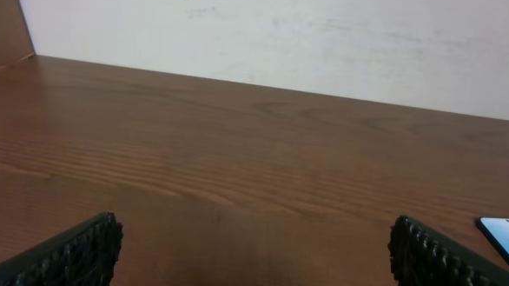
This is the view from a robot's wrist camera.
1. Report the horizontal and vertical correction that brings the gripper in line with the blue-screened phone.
Right 28.2 centimeters / down 17.0 centimeters
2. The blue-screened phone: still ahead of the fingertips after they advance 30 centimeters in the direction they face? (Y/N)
N
